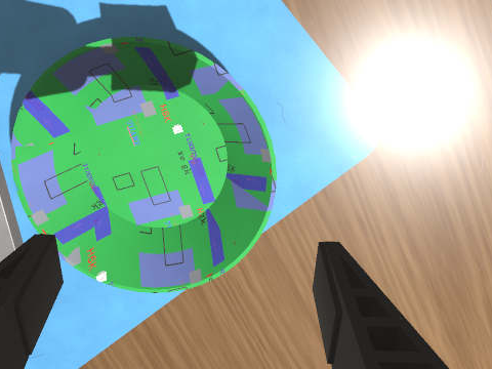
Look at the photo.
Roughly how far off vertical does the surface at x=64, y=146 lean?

around 41°

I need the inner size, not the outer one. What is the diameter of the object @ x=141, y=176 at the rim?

around 143 millimeters

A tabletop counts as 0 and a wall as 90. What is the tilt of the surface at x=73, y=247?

around 49°

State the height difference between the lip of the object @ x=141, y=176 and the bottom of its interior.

around 30 millimeters

